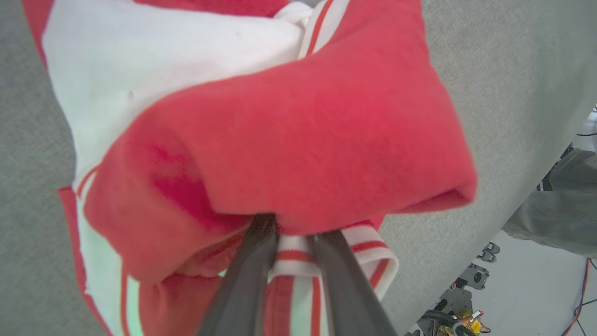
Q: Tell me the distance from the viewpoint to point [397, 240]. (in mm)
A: Roughly 165 millimetres
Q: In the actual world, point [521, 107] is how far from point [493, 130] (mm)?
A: Roughly 45 millimetres
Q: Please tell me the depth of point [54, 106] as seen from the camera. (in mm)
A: Roughly 108 millimetres
